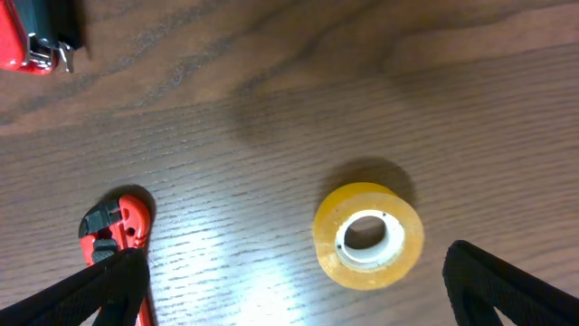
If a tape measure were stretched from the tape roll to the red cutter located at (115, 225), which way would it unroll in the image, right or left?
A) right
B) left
B

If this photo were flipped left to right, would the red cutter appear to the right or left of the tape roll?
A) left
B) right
B

